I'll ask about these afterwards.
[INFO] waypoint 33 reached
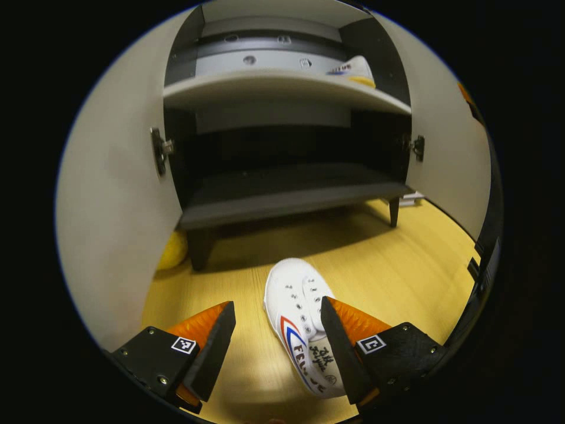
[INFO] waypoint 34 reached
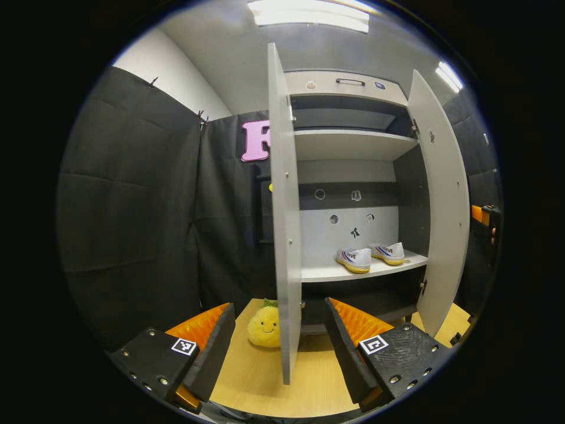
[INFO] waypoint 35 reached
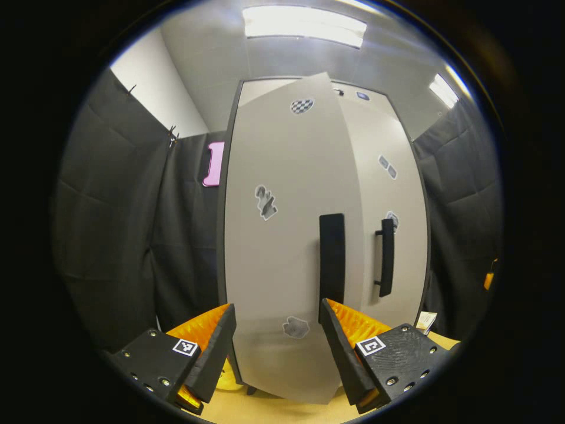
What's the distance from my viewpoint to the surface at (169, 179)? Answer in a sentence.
The depth of the surface at (169, 179) is 109.2 cm.
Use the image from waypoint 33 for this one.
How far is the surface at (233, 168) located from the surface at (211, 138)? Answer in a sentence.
The estimated distance from the surface at (211, 138) to the surface at (233, 168) is 11.3 cm.
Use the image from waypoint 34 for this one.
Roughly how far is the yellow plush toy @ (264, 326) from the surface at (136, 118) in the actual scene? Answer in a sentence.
As the crow flies, the yellow plush toy @ (264, 326) to the surface at (136, 118) is 133.0 cm.
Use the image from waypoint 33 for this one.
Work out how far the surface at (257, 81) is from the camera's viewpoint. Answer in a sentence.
Along the camera's viewing axis, the surface at (257, 81) is 20.3 cm out.
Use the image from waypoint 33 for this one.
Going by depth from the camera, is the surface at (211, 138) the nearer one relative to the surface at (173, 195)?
No.
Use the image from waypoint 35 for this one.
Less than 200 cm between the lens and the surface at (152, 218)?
Yes.
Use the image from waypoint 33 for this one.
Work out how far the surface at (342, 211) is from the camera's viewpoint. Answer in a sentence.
Seen from the camera, the surface at (342, 211) lies at a depth of 49.6 cm.
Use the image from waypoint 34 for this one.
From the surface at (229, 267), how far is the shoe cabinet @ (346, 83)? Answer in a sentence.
distance from the surface at (229, 267) to the shoe cabinet @ (346, 83) is roughly 137.8 cm
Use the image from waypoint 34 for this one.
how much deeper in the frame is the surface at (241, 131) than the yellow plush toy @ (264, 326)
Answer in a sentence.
Seen from the camera, the surface at (241, 131) lies further off than the yellow plush toy @ (264, 326) by about 68.0 cm.
